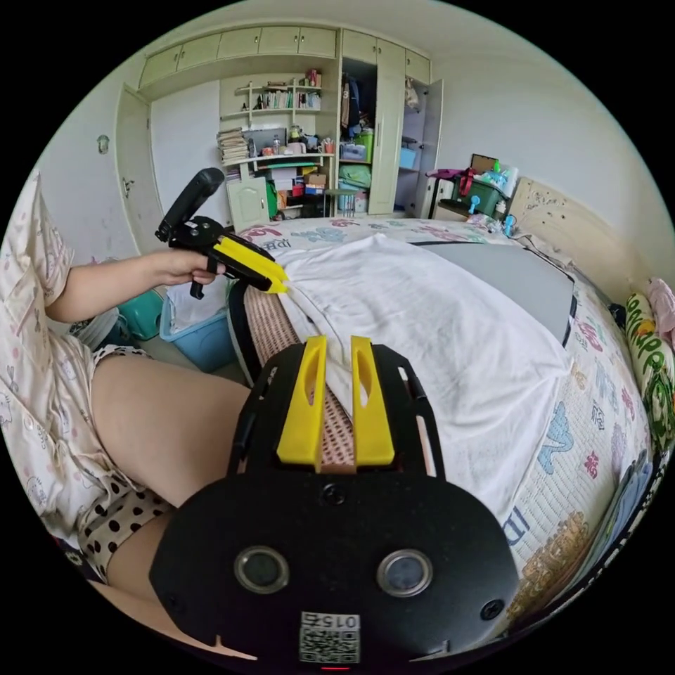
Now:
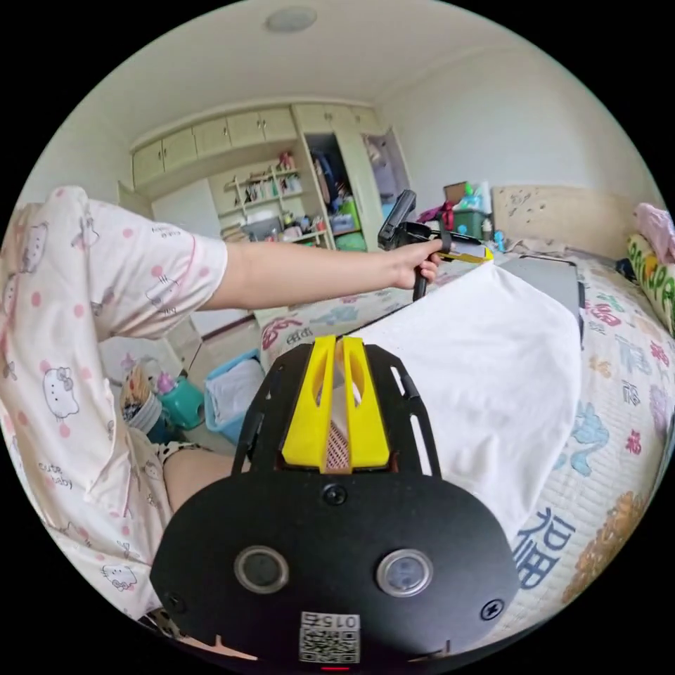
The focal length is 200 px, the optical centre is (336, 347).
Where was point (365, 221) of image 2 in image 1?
[378, 157]
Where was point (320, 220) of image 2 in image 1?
[330, 142]
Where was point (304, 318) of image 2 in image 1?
[285, 230]
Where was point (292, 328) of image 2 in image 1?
[269, 236]
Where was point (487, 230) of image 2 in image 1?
[500, 210]
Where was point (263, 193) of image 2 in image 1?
[276, 103]
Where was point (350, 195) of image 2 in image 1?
[371, 128]
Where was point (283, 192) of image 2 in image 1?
[298, 106]
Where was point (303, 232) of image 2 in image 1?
[308, 150]
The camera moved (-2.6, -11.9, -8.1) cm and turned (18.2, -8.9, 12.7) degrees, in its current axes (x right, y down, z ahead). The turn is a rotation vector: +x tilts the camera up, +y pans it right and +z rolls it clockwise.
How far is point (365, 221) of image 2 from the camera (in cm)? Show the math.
Same point in image 1: (378, 157)
Lens distortion: too large to triangulate
Depth by eye ≈ 513.0 cm
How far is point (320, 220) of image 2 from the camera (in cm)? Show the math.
Same point in image 1: (330, 142)
Lens distortion: too large to triangulate
Depth by eye ≈ 487.0 cm
